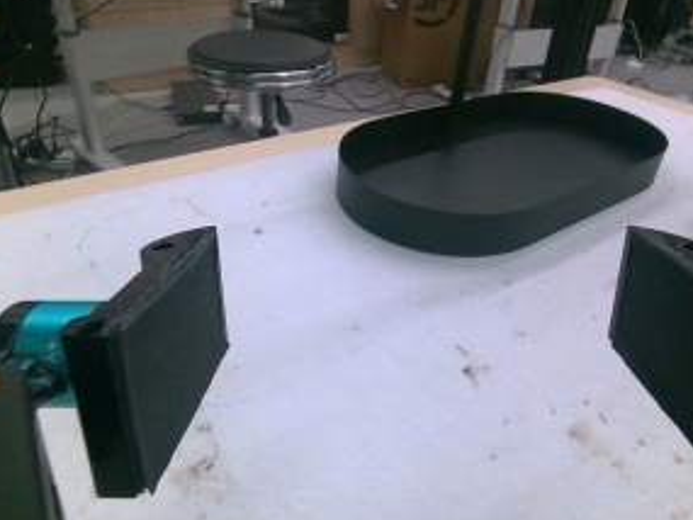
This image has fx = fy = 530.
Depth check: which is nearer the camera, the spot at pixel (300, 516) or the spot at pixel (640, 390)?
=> the spot at pixel (300, 516)
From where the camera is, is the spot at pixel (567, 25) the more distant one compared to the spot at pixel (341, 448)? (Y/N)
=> Y
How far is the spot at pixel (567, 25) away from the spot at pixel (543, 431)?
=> 135.4 cm
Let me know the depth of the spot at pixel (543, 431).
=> 21.2 cm
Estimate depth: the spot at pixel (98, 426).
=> 7.2 cm
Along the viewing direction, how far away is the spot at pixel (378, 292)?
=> 28.1 cm
